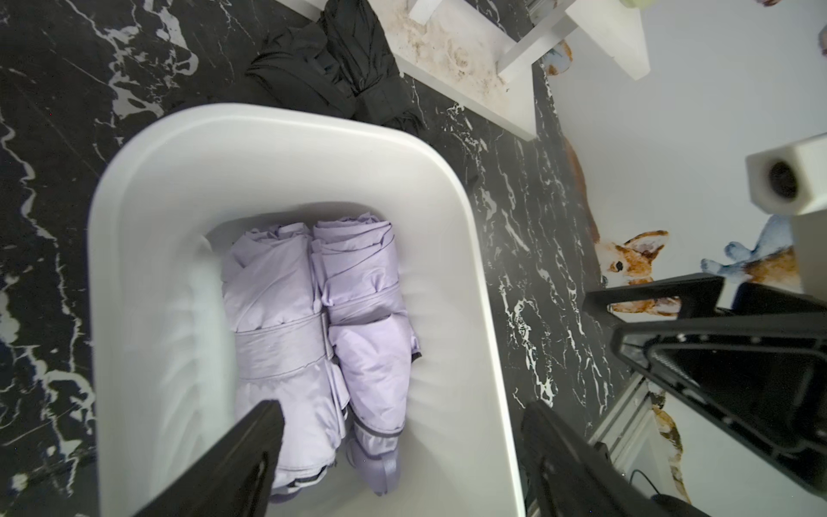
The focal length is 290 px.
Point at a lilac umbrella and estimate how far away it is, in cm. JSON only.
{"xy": [371, 334], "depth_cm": 19.8}
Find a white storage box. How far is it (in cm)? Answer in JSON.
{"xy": [225, 169], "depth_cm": 13.6}
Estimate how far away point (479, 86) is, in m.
0.395
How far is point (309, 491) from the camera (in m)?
0.223
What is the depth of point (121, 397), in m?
0.087
